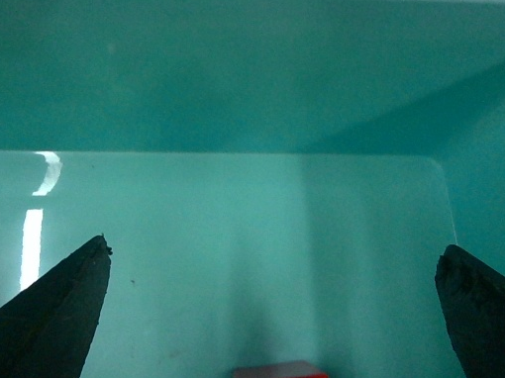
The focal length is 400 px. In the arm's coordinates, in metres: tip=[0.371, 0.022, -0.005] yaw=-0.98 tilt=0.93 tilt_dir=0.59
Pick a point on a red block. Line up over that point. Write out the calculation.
Red block: pixel (280, 377)
Where the gripper would land: (258, 286)
Error right in the picture ≈ 0.007 m
Error up in the picture ≈ -0.033 m
Picture right, in the arm's axes = (cos(yaw), sin(yaw)) = (cos(-0.98), sin(-0.98)) = (0.557, -0.830)
Picture up, in the arm's axes = (-sin(yaw), cos(yaw)) = (0.830, 0.557)
Move = error right × picture right + error up × picture up = 0.007 × (0.557, -0.830) + (-0.033) × (0.830, 0.557) = (-0.023, -0.024) m
Goal = tip + move = (0.371, 0.022) + (-0.023, -0.024) = (0.348, -0.002) m
Distance to move = √((-0.023)² + (-0.024)²) = 0.033 m
Lined up to begin with (within 0.02 m)? 0.033 ≥ 0.02, so no
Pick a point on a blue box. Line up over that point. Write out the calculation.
Blue box: pixel (212, 75)
Where the gripper would land: (258, 286)
Error right in the picture ≈ -0.018 m
Error up in the picture ≈ 0.060 m
Picture right, in the arm's axes = (cos(yaw), sin(yaw)) = (cos(-0.98), sin(-0.98)) = (0.557, -0.830)
Picture up, in the arm's axes = (-sin(yaw), cos(yaw)) = (0.830, 0.557)
Move = error right × picture right + error up × picture up = -0.018 × (0.557, -0.830) + 0.060 × (0.830, 0.557) = (0.040, 0.048) m
Goal = tip + move = (0.371, 0.022) + (0.040, 0.048) = (0.411, 0.070) m
Distance to move = √(0.040² + 0.048²) = 0.062 m
Lined up to begin with (within 0.02 m)? 0.062 ≥ 0.02, so no
